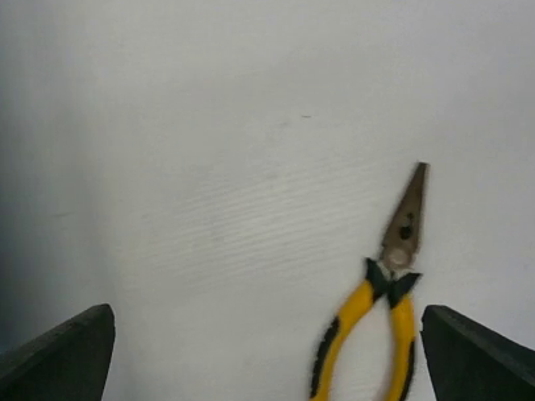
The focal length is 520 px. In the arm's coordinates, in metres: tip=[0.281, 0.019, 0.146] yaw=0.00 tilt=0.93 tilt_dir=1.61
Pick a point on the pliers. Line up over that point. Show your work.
Pliers: at (390, 275)
Spot straight below the gripper: (281, 302)
Offset right in the image ≈ 0.065 m
Offset up in the image ≈ 0.016 m
Image right, in the arm's axes = (cos(yaw), sin(yaw)) = (cos(0.00), sin(0.00)) = (1.000, 0.000)
Image up, in the arm's axes = (-sin(yaw), cos(yaw)) = (0.000, 1.000)
Move = offset right × image right + offset up × image up = 0.065 × (1.000, 0.000) + 0.016 × (0.000, 1.000) = (0.065, 0.016) m
Target = tip + move = (0.281, 0.019) + (0.065, 0.016) = (0.346, 0.035) m
Distance to move = √(0.065² + 0.016²) = 0.067 m
Lined up before moving (within 0.02 m)? 0.067 ≥ 0.02, so no
